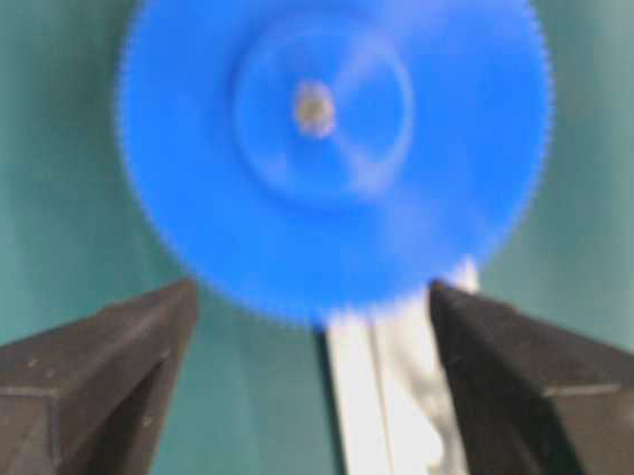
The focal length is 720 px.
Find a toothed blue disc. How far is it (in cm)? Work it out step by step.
Location: (326, 152)
Edges: (127, 162), (539, 162)
Size in the image = 539 - 127 = 412 px
Real size: about 14.9 cm
Depth = focal length * real size / size in the image = 720 * 14.9 / 412 = 26.0 cm
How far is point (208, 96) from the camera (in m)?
0.260
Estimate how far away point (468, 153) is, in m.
0.255
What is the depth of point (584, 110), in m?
0.281
